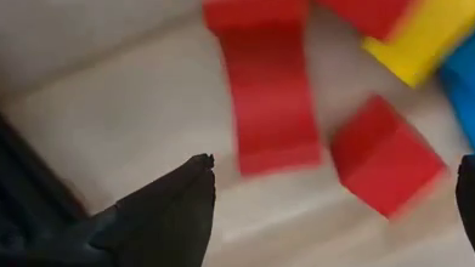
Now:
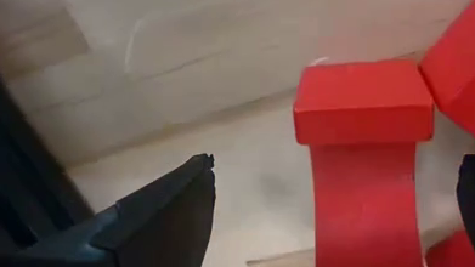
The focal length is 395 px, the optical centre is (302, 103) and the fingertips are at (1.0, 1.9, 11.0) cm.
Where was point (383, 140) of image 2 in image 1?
[270, 20]
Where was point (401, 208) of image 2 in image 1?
[296, 80]
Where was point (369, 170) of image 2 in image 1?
[266, 54]
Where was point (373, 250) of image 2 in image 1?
[277, 119]
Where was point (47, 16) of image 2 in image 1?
out of view
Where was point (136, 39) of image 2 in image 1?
out of view
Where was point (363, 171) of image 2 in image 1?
[261, 56]
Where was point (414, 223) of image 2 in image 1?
[307, 91]
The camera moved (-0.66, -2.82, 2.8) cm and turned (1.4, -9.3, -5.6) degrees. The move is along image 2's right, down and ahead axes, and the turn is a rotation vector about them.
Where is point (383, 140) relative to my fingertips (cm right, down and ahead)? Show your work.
Same point in image 1: (270, 20)
Lens distortion: small
Corrected for the turn = (270, 20) rotated by (-1.4, 9.3, 5.6) degrees = (342, 30)
Shift in y = 30 − 140 = -110 px
Pixels from centre = 30 − 103 = -73 px
Depth = (focal length × move down − pixels from centre × move ahead) ÷ shift = (395 × (-2.82) − (-73) × 2.8) ÷ (-110) = (-1113.9 − (-204.4)) ÷ (-110) = -909.5 ÷ (-110) = 8.3 cm
Right of the camera = (x − centre x) × depth ÷ focal length = (383 − 302) × 8.3 ÷ 395 = 1.7 cm
Down from the camera = (y − centre y) × depth ÷ focal length = (140 − 103) × 8.3 ÷ 395 = 0.8 cm
Offset = (right, down, depth) − fingertips = (1.7, 0.8, 8.3) − (1.0, 1.9, 11.0) = (0.7, -1.1, -2.7) cm
Between the fingers? no
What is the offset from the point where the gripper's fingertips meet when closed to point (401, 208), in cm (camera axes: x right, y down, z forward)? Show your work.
Same point in image 1: (296, 80)
Lens distortion: small
Corrected for the turn = (296, 80) rotated by (-1.4, 9.3, 5.6) degrees = (362, 92)
Shift in y = 92 − 208 = -116 px
Pixels from centre = 92 − 103 = -11 px
Depth = (focal length × move down − pixels from centre × move ahead) ÷ shift = (395 × (-2.82) − (-11) × 2.8) ÷ (-116) = (-1113.9 − (-30.8)) ÷ (-116) = -1083.1 ÷ (-116) = 9.3 cm
Right of the camera = (x − centre x) × depth ÷ focal length = (401 − 302) × 9.3 ÷ 395 = 2.3 cm
Down from the camera = (y − centre y) × depth ÷ focal length = (208 − 103) × 9.3 ÷ 395 = 2.5 cm
Offset = (right, down, depth) − fingertips = (2.3, 2.5, 9.3) − (1.0, 1.9, 11.0) = (1.3, 0.6, -1.7) cm
Between the fingers? yes
